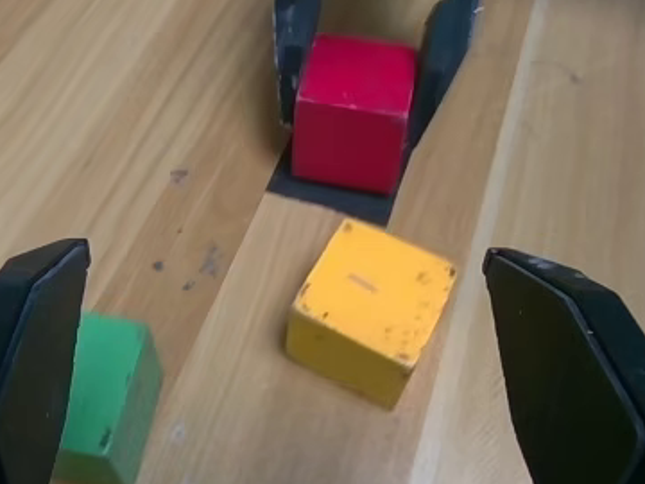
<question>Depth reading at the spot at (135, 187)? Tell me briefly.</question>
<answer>Estimated at 27.0cm.</answer>
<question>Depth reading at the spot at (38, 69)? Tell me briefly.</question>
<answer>Estimated at 30.2cm.</answer>
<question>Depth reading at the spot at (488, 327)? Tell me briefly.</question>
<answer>Estimated at 24.8cm.</answer>
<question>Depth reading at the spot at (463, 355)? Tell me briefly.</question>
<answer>Estimated at 24.1cm.</answer>
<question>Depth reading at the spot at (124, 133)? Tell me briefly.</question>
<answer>Estimated at 28.5cm.</answer>
